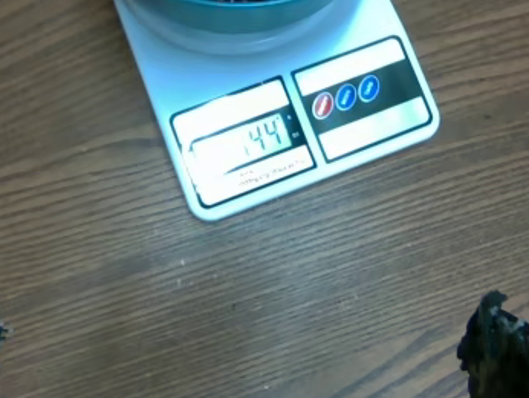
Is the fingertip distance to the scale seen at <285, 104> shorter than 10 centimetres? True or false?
False
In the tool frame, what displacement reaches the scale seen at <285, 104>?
2.7 centimetres to the right, 2.6 centimetres down and 19.3 centimetres forward
